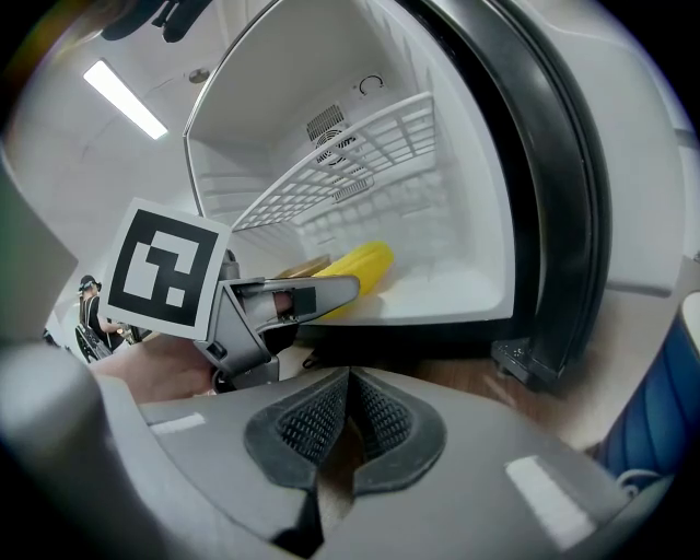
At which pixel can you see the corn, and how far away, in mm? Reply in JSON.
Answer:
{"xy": [374, 261], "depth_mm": 184}

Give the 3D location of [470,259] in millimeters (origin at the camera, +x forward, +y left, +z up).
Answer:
(159, -135, 24)

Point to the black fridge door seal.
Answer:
[551, 185]

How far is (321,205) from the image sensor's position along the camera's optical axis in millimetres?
363

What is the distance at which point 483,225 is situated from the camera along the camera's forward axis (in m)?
0.101

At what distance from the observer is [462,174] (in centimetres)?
11.4

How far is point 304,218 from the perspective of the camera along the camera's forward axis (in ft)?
1.299

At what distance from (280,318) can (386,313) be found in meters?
0.095

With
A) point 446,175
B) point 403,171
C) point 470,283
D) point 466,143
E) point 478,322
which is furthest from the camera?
point 403,171

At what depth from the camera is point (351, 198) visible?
0.327 m

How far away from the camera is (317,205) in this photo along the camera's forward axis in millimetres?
367

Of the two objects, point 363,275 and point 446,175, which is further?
point 446,175

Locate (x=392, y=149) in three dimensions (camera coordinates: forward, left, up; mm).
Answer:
(184, -57, 177)

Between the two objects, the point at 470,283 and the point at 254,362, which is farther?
the point at 470,283

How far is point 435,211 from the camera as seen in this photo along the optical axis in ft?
0.856

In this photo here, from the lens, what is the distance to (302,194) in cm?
25.1

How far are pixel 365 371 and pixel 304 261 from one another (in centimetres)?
36.8

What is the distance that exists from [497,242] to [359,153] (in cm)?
18.2

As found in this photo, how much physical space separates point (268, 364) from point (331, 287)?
0.272 feet
